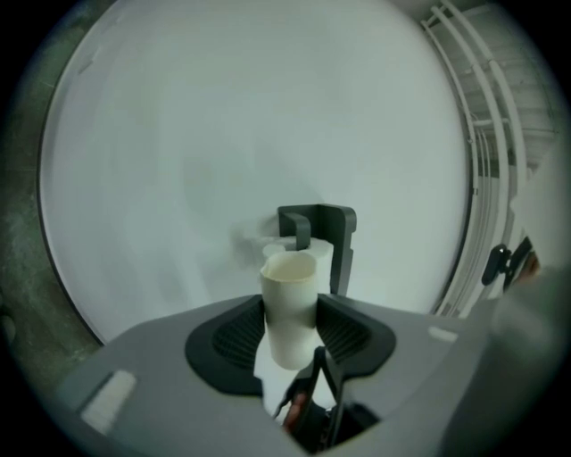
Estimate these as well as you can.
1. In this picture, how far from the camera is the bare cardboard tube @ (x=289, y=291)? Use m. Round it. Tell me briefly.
The estimated depth of the bare cardboard tube @ (x=289, y=291) from the camera is 0.09 m.
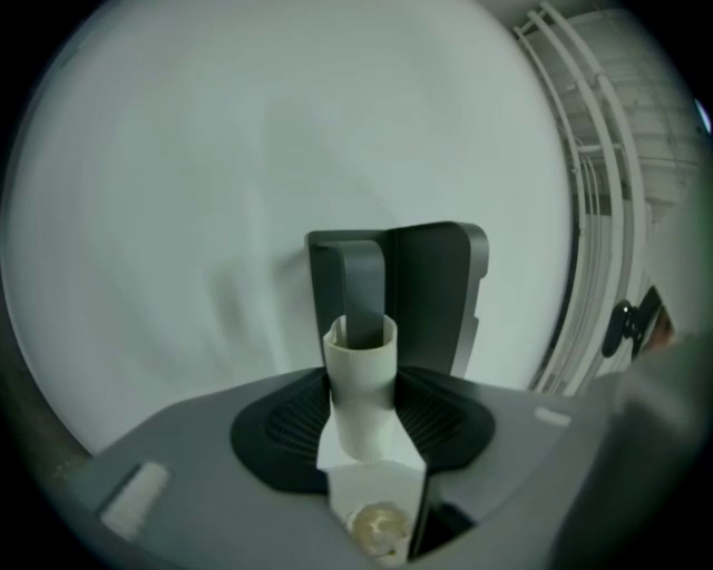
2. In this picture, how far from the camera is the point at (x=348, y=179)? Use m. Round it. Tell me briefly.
The estimated depth of the point at (x=348, y=179) from the camera is 0.13 m.
